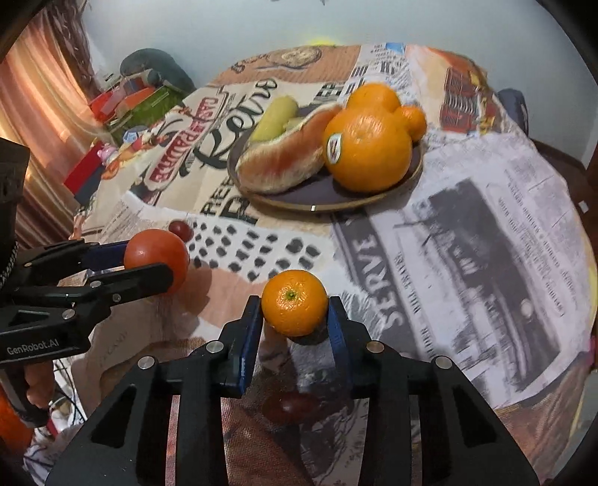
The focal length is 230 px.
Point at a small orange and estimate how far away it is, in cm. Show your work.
Position in the image: (294, 302)
Endpoints: (294, 269), (294, 337)
Size in the image = 337 - 269 = 68 px
Real size ≈ 3.3 cm
Depth = focal length × real size / size in the image = 230 × 3.3 / 68 = 11.2 cm
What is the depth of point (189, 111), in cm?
37.1
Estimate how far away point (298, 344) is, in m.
0.128
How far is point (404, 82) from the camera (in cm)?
26.6
